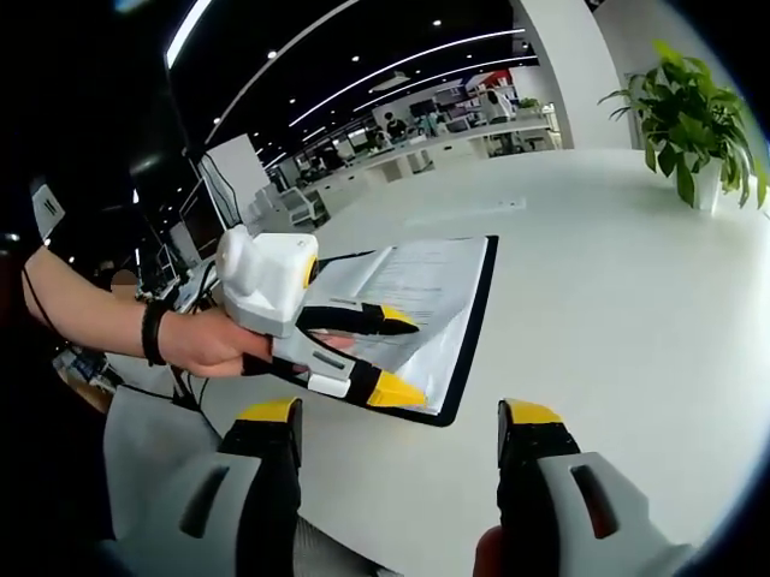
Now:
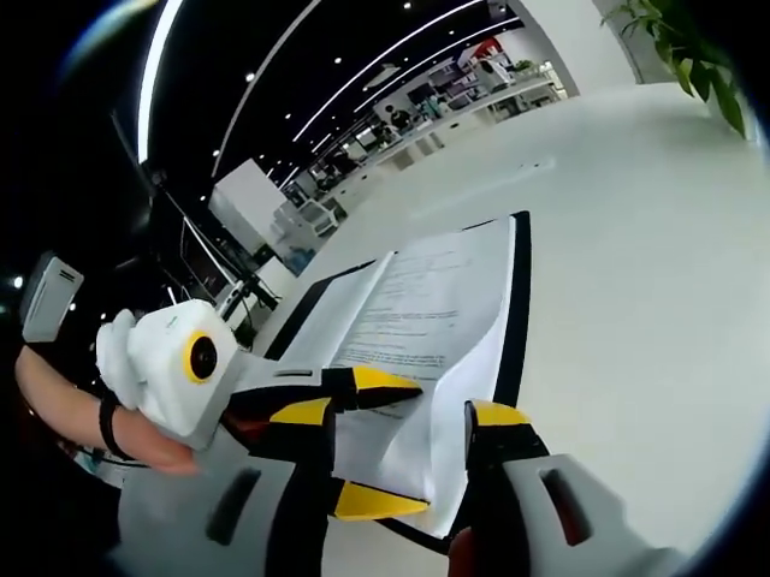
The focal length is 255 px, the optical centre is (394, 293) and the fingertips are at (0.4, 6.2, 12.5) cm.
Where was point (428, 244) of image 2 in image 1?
[421, 245]
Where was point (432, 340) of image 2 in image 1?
[425, 303]
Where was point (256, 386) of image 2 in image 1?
[321, 304]
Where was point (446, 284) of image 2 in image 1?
[434, 272]
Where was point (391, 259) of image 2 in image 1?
[390, 251]
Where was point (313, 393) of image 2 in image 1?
[356, 316]
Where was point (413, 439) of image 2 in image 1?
[419, 358]
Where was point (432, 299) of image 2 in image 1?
[424, 280]
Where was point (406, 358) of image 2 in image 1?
[405, 312]
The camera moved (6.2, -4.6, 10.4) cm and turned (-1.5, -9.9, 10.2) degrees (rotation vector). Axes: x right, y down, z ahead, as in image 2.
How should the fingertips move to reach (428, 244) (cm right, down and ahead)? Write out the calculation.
Match in image 1: (421, 245)
Lens distortion: small
With the camera's turn undone = (421, 245) rotated by (1.5, 9.9, -10.2) degrees = (457, 228)
Disparity in x = 457 - 428 = 29 px
Pixels from centre = 457 - 394 = 63 px
Depth = (focal length * move right - pixels from centre * move ahead) / disparity = (255 * 6.2 - 63 * 10.4) / 29 = (1581 - 655.2) / 29 = 925.8 / 29 = 31.9 cm
Right of the camera ≈ 4.4 cm
Down from the camera ≈ -6.3 cm
From the fingertips = (right, down, depth) - fingertips = (4.4, -6.3, 31.9) - (0.4, 6.2, 12.5) = (4.0, -12.5, 19.4) cm
If I closed now, would that point be between the fingertips? no
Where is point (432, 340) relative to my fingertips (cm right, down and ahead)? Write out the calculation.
Match in image 1: (425, 303)
Lens distortion: small
With the camera's turn undone = (425, 303) rotated by (1.5, 9.9, -10.2) degrees = (472, 287)
Disparity in y = 287 - 340 = -53 px
Pixels from centre = 287 - 293 = -6 px
Depth = (focal length * move down - pixels from centre * move ahead) / disparity = (255 * (-4.6) - (-6) * 10.4) / (-53) = (-1173 - (-62.4)) / (-53) = -1110.6 / (-53) = 21.0 cm
Right of the camera = (x - centre x) * depth / focal length = (432 - 394) * 21.0 / 255 = 3.1 cm
Down from the camera = (y - centre y) * depth / focal length = (340 - 293) * 21.0 / 255 = 3.9 cm
From the fingertips = (right, down, depth) - fingertips = (3.1, 3.9, 21.0) - (0.4, 6.2, 12.5) = (2.7, -2.3, 8.5) cm
If I closed now, would that point be between the fingertips? no
